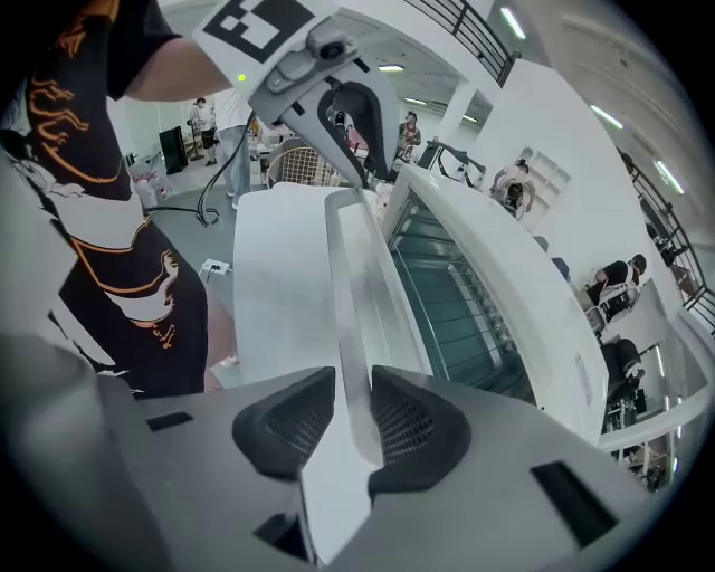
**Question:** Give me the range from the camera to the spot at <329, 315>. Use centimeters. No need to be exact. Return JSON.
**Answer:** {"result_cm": 34}

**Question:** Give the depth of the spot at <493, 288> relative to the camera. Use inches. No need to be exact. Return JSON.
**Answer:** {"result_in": 5}

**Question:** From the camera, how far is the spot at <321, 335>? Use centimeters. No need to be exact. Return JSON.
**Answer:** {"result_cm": 31}

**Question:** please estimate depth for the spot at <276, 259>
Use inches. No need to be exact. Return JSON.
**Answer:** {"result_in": 15}

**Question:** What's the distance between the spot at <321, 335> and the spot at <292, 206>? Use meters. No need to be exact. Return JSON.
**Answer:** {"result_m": 0.45}

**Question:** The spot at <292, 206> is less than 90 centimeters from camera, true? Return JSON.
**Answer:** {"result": true}

